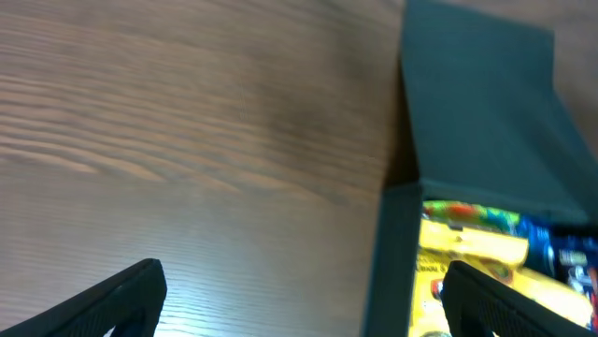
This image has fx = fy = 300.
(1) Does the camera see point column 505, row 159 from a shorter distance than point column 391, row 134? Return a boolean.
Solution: True
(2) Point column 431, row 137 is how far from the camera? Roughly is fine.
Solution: 269mm
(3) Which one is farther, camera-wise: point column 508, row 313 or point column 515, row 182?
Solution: Point column 515, row 182
